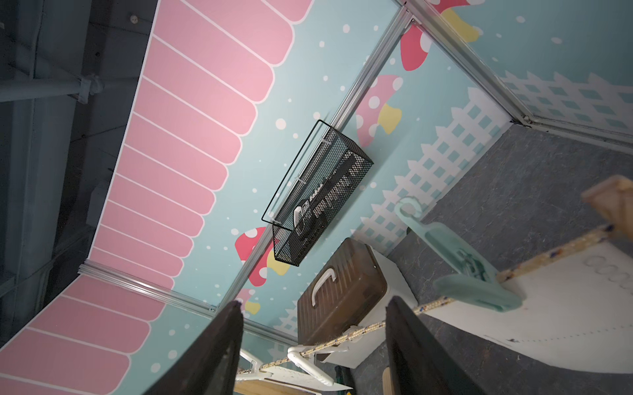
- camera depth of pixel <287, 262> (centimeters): 64.8
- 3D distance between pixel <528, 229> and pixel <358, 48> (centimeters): 56.1
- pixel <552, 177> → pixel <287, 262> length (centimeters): 66.4
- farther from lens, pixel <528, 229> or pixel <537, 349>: pixel <528, 229>
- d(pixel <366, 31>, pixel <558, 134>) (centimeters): 51.2
